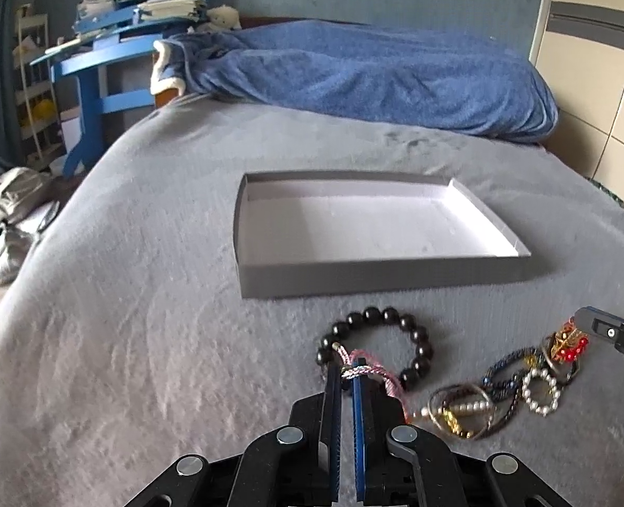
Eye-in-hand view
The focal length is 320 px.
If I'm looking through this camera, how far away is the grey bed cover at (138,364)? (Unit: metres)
about 0.205 meters

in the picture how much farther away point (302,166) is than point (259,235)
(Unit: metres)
about 0.175 meters

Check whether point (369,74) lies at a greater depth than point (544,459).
yes

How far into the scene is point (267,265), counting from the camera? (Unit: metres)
about 0.241 meters

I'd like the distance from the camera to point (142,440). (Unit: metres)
about 0.158 meters

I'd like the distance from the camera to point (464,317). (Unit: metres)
about 0.260 meters

